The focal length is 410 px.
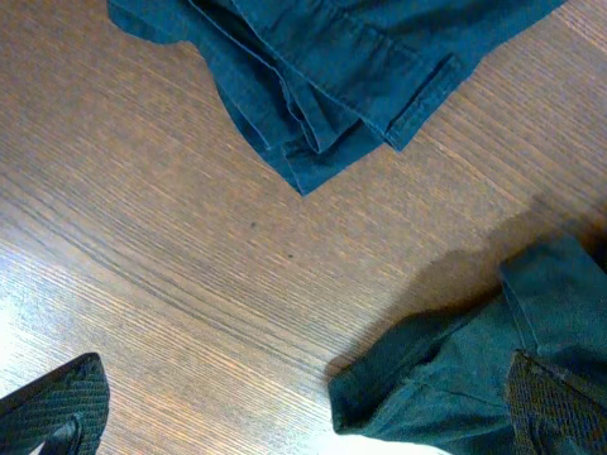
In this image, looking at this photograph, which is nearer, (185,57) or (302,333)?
(185,57)

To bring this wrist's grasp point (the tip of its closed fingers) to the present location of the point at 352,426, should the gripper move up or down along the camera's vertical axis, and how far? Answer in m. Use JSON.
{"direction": "down", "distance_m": 0.090}

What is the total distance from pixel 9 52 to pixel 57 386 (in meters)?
0.235

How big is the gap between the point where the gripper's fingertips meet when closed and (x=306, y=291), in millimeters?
163

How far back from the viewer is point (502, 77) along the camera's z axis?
0.802 feet

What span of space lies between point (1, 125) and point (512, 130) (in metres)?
0.304

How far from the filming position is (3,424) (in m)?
0.065

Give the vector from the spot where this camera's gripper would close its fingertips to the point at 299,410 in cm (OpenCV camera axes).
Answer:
(-0.3, 8.6, 17.3)

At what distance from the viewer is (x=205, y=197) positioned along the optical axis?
0.814 ft

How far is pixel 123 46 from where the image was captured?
235mm

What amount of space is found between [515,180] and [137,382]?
0.271 m

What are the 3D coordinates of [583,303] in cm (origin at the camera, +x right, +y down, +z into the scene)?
(16.0, 4.4, 23.0)

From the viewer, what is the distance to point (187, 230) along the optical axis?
25.0 centimetres

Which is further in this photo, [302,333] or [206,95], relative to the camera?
[302,333]

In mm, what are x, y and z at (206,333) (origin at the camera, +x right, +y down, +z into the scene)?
(-61, 66, 259)

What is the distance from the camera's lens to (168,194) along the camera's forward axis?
0.247 m

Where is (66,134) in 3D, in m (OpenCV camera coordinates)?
(-0.139, -0.054, 0.240)

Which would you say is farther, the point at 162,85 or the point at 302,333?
the point at 302,333

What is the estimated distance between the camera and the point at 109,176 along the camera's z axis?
24.4 centimetres

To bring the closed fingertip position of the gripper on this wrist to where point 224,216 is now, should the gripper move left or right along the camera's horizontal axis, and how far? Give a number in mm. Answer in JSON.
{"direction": "left", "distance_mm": 48}

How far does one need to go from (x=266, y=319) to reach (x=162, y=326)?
65mm

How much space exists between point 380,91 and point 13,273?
0.786 ft

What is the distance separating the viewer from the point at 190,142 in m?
0.244

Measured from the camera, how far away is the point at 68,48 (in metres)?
0.234

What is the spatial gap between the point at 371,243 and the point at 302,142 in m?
0.076
